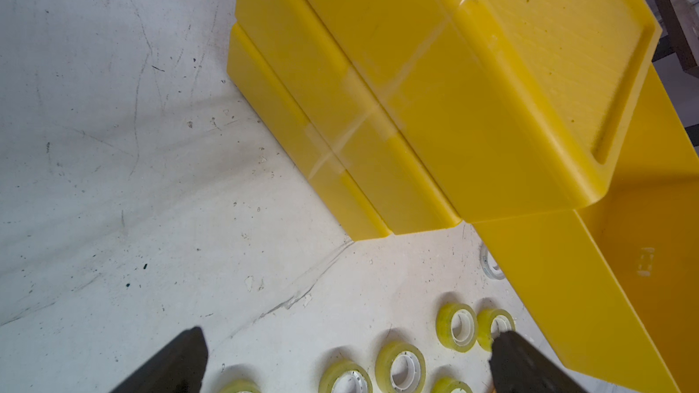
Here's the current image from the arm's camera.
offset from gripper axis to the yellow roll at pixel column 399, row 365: Right: 48 mm and down: 209 mm
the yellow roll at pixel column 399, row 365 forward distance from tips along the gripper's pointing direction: 129 mm
